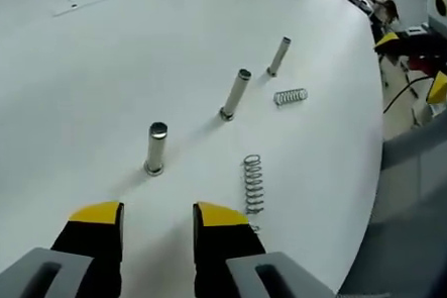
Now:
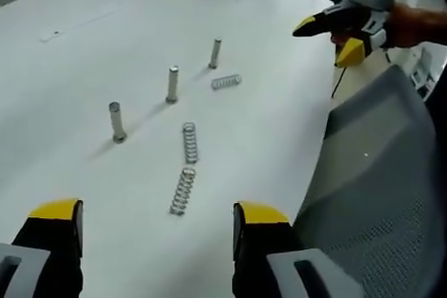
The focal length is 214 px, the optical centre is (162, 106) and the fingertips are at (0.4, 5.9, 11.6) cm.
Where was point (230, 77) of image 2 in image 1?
[295, 91]
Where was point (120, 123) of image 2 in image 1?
[161, 150]
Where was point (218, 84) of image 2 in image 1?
[281, 99]
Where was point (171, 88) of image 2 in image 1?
[231, 100]
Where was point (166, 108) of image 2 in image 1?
[220, 126]
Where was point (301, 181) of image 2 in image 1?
[358, 227]
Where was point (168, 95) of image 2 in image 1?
[223, 108]
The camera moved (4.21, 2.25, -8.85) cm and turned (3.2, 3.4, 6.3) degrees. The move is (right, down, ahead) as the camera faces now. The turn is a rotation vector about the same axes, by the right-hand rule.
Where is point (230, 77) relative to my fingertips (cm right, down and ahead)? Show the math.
In image 1: (295, 91)
Lens distortion: too large to triangulate
Depth by eye: about 33.4 cm
Right of the camera: about 11.1 cm
Down from the camera: about -4.8 cm
From the fingertips = (right, down, depth) - fingertips = (11.1, -4.8, 33.4) - (0.4, 5.9, 11.6) = (10.7, -10.7, 21.8) cm
Between the fingers? no
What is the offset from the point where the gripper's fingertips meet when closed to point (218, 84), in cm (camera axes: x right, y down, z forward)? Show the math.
In image 1: (281, 99)
Lens distortion: too large to triangulate
Depth by eye: about 32.7 cm
Right of the camera: about 8.8 cm
Down from the camera: about -3.5 cm
From the fingertips = (right, down, depth) - fingertips = (8.8, -3.5, 32.7) - (0.4, 5.9, 11.6) = (8.4, -9.4, 21.1) cm
Between the fingers? no
